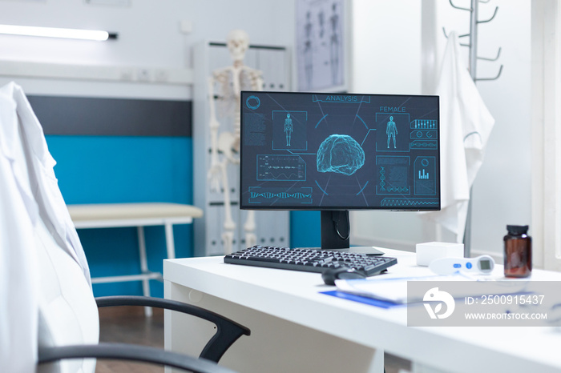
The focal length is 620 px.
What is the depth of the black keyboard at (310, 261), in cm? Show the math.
Opposite edges: (230, 253), (388, 267)
Physical size ~ 36.5 cm
Apparent size = sqrt((388 - 230)**2 + (267 - 253)**2) = 159 px
Depth = focal length * physical size / apparent size = 620 * 36.5 / 159 = 142.3 cm
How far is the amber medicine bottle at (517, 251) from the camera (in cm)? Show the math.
Opposite edges: (516, 224), (517, 278)
Physical size ~ 10.8 cm
Apparent size = sqrt((517 - 516)**2 + (278 - 224)**2) = 54 px
Depth = focal length * physical size / apparent size = 620 * 10.8 / 54 = 124.0 cm
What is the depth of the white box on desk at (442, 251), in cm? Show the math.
Opposite edges: (416, 255), (464, 252)
Physical size ~ 11.6 cm
Apparent size = sqrt((464 - 416)**2 + (255 - 252)**2) = 48 px
Depth = focal length * physical size / apparent size = 620 * 11.6 / 48 = 149.8 cm
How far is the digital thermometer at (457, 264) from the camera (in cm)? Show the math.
Opposite edges: (428, 265), (494, 264)
Physical size ~ 13.6 cm
Apparent size = sqrt((494 - 428)**2 + (265 - 264)**2) = 66 px
Depth = focal length * physical size / apparent size = 620 * 13.6 / 66 = 127.8 cm
